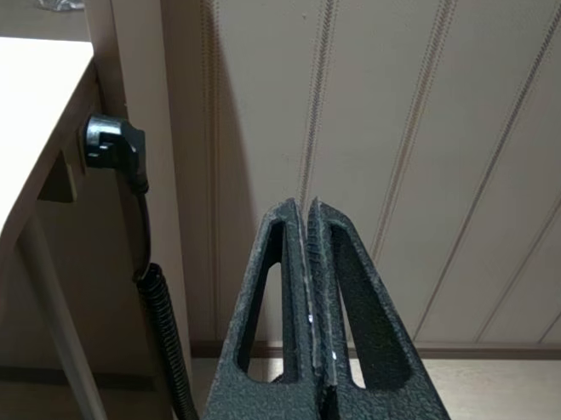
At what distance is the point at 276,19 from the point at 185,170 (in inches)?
9.75

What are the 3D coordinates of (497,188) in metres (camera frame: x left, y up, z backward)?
(-0.308, 0.031, -0.801)

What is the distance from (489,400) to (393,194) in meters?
0.56

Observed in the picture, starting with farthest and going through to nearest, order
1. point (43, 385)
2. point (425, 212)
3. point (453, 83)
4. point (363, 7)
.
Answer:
point (43, 385) → point (425, 212) → point (453, 83) → point (363, 7)

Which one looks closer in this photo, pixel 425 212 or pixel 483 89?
pixel 483 89

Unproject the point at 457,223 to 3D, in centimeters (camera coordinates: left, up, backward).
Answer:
(-26.9, -2.0, -85.5)

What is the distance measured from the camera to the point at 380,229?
85.8cm

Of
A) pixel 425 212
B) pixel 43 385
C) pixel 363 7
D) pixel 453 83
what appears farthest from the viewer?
pixel 43 385

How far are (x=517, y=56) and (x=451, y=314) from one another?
0.55m

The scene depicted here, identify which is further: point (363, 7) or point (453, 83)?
point (453, 83)

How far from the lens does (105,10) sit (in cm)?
37.9

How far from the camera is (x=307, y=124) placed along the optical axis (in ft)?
2.31

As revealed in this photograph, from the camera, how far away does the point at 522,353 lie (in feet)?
3.82

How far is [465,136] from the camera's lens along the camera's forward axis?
28.70 inches

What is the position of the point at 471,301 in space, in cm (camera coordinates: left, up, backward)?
(-34.6, -16.7, -101.3)

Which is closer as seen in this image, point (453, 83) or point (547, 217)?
point (453, 83)

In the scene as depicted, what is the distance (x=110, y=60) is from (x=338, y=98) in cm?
33.5

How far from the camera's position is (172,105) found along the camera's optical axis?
673 millimetres

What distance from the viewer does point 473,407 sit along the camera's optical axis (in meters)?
1.09

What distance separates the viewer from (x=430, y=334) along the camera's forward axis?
109.7cm

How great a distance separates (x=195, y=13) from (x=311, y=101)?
17.4 cm

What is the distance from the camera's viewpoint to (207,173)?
75.9 centimetres

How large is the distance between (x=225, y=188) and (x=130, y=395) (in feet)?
1.76
